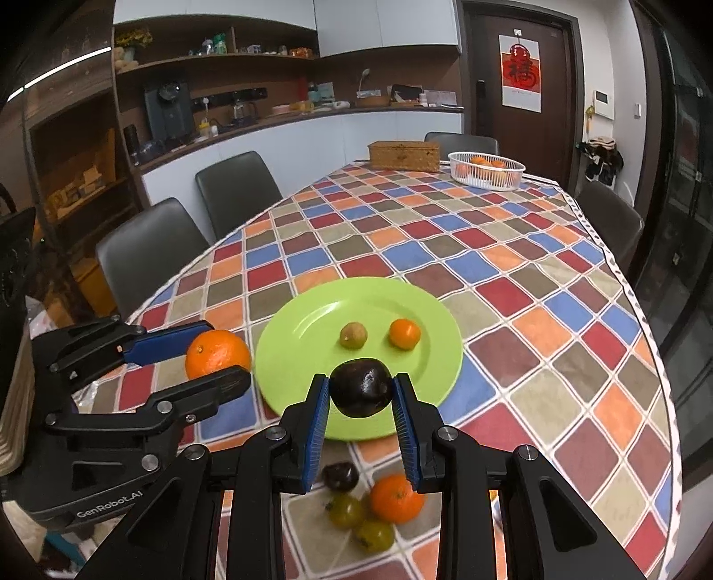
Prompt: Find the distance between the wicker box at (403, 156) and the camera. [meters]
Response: 0.867 meters.

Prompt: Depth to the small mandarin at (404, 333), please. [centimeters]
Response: 27.8 centimeters.

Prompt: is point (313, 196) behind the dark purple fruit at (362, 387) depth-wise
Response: Yes.

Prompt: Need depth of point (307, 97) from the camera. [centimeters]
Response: 186.0 centimeters.

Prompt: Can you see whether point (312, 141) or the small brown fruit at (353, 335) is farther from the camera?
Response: Point (312, 141).

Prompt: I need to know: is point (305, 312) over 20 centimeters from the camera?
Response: Yes.

